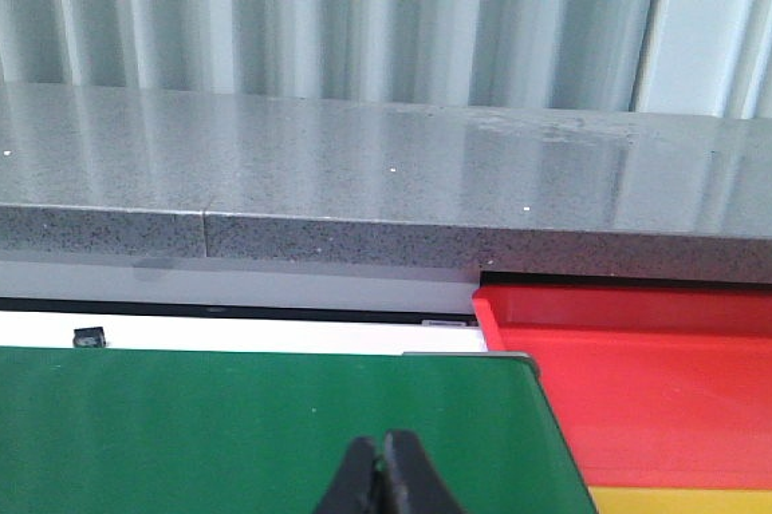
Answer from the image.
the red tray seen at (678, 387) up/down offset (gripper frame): down 15.7 centimeters
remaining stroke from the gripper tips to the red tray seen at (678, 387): 33.9 centimeters
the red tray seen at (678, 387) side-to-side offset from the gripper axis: right 21.5 centimeters
